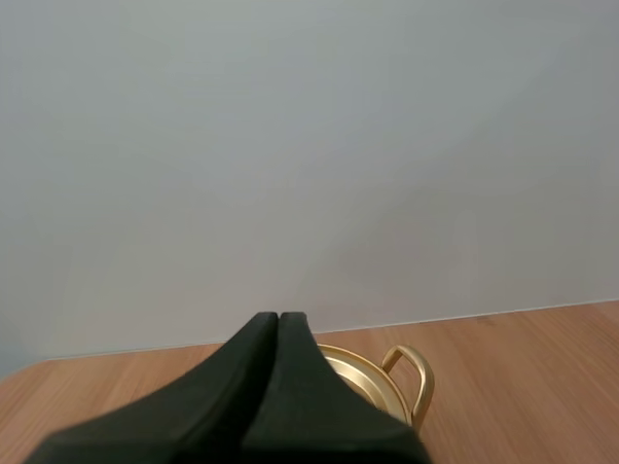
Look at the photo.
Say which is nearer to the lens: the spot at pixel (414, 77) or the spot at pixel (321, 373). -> the spot at pixel (321, 373)
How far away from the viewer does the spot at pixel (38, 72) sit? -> roughly 14.1 inches
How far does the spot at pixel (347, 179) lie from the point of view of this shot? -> roughly 15.9 inches
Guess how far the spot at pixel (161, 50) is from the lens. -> roughly 13.9 inches
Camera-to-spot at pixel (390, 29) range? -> roughly 13.8 inches
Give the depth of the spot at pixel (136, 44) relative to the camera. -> roughly 13.8 inches
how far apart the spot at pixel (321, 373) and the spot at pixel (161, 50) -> roughly 14.1 inches
